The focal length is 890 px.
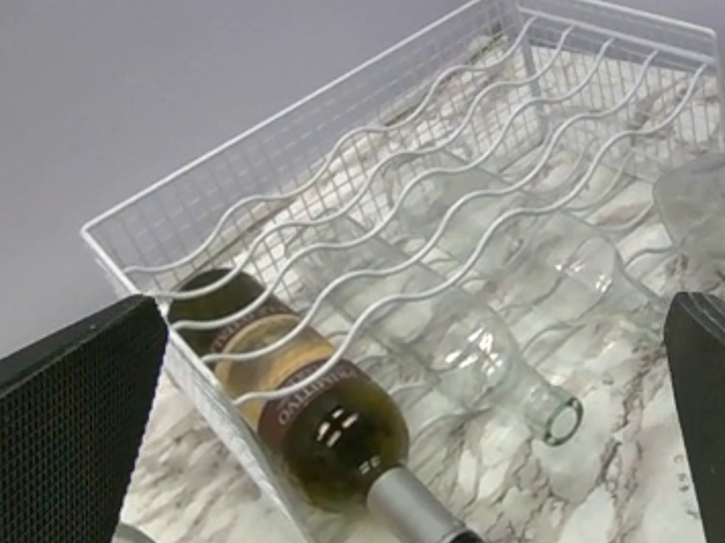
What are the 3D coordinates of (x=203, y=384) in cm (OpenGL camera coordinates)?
(-8.1, -5.8, -47.9)

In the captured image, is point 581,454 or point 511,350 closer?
point 581,454

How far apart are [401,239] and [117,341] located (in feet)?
1.908

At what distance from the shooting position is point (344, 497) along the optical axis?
19.04 inches

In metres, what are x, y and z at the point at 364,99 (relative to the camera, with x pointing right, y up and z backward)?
(0.004, 0.172, -0.877)

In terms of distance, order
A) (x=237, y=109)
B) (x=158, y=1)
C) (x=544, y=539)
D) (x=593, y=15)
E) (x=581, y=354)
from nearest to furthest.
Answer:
(x=544, y=539), (x=581, y=354), (x=158, y=1), (x=237, y=109), (x=593, y=15)

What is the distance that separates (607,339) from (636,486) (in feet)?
0.370

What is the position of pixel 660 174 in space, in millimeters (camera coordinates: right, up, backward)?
(234, 76, -670)

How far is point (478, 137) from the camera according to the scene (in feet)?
2.602

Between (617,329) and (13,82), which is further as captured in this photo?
(13,82)

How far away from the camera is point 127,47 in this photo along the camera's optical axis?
703 millimetres

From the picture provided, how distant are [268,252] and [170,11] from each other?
20.9 cm

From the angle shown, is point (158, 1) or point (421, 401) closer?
point (421, 401)

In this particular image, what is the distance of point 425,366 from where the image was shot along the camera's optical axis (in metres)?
0.593

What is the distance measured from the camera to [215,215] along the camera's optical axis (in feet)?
2.643

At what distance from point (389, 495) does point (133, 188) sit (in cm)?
39.7

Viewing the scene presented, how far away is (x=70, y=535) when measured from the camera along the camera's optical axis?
12.1 centimetres

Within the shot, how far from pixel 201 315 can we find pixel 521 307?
21.4cm

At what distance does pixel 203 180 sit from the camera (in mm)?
785

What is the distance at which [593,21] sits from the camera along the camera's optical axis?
87.4 cm

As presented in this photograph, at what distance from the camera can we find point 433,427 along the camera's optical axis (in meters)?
0.554

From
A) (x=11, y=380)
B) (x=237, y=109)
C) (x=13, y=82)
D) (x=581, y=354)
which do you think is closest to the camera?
(x=11, y=380)

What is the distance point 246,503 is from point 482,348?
178 millimetres
